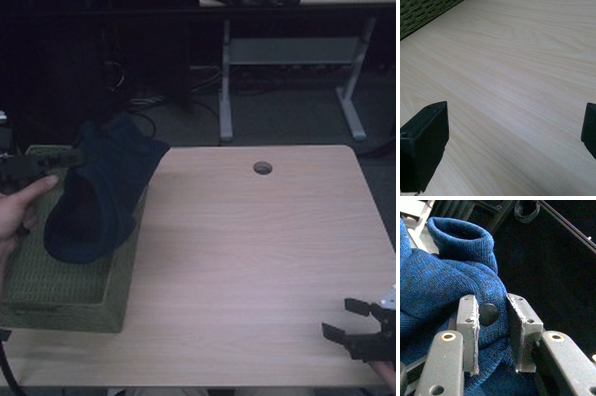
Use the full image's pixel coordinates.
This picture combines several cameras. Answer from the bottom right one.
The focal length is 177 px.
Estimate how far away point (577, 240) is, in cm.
129.6
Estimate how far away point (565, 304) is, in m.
1.39
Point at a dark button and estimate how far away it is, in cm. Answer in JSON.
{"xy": [488, 313], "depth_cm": 11.0}
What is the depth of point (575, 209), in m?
1.31
